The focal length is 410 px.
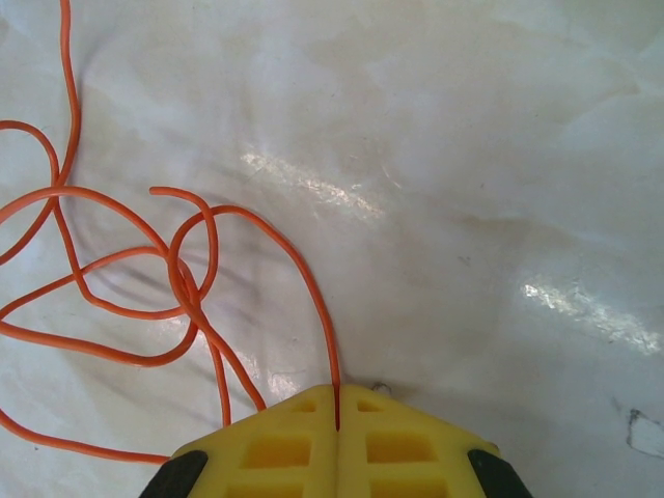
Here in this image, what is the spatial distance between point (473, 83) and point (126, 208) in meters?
0.089

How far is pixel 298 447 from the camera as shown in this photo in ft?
0.233

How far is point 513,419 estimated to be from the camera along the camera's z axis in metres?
0.085

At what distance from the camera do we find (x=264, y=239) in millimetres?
98

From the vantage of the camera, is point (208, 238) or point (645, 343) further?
point (208, 238)

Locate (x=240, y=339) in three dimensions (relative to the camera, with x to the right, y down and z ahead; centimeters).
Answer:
(-2.3, 2.1, 10.1)

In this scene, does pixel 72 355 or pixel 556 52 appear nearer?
pixel 556 52

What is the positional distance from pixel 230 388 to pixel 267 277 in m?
0.030

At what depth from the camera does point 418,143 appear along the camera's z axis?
0.087 meters

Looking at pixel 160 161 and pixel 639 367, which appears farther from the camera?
pixel 160 161

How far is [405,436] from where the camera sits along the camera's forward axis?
7.0 cm

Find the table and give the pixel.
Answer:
(467, 156)

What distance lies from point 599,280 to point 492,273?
20 mm

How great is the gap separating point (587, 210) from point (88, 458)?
143 millimetres

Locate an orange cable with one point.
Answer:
(320, 303)

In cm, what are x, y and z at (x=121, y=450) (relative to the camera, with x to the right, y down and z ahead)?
(-5.9, 5.5, 11.3)

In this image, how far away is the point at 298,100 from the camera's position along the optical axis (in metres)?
0.093

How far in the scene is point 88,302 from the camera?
0.370 feet

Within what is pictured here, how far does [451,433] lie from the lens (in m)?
0.069
